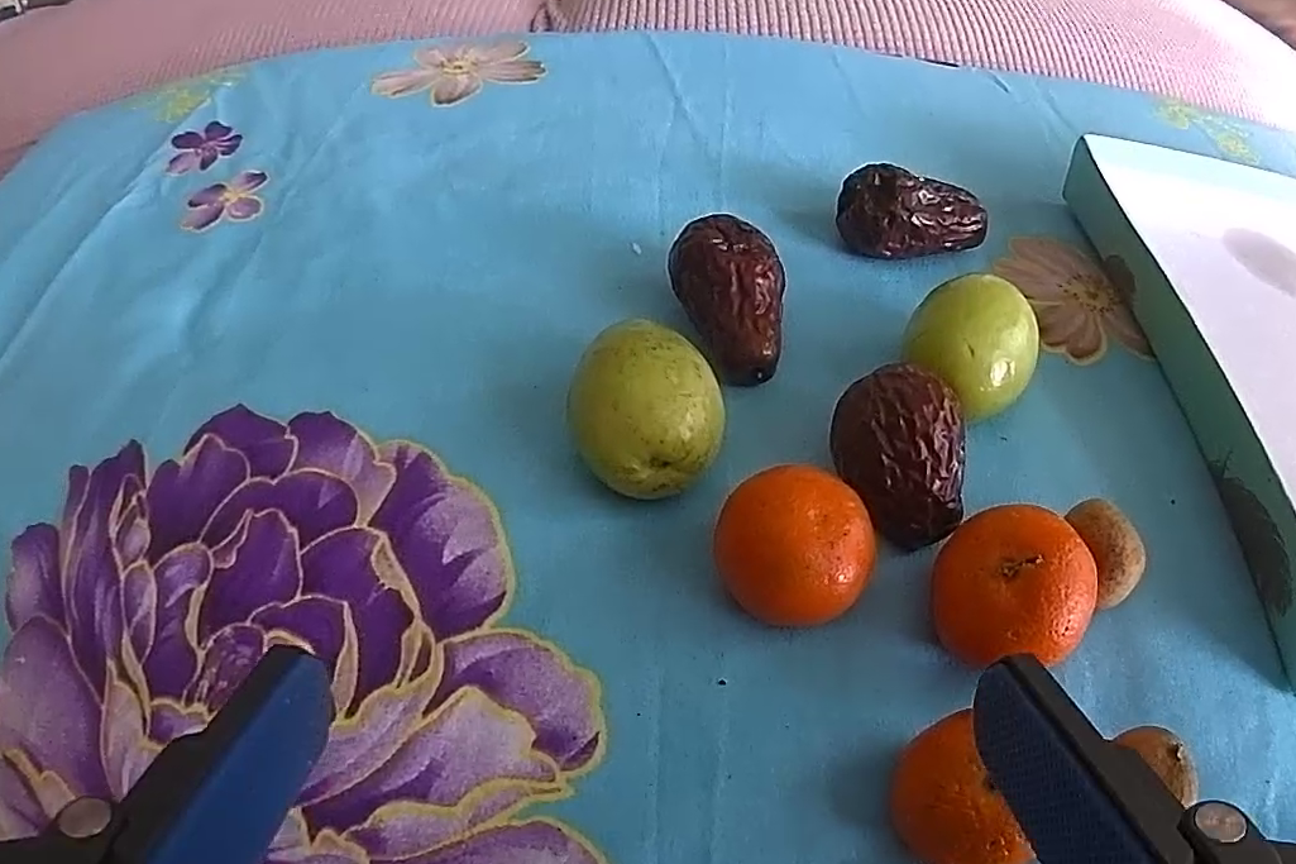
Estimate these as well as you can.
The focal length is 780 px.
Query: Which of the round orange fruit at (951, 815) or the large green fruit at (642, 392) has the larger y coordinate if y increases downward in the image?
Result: the round orange fruit
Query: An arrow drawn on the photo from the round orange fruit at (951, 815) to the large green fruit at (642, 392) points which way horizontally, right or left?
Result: left
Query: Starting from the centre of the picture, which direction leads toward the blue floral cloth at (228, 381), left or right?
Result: left
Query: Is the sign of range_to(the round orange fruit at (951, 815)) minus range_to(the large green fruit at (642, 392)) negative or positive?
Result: negative
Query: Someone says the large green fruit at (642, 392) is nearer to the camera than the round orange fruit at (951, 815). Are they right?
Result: no
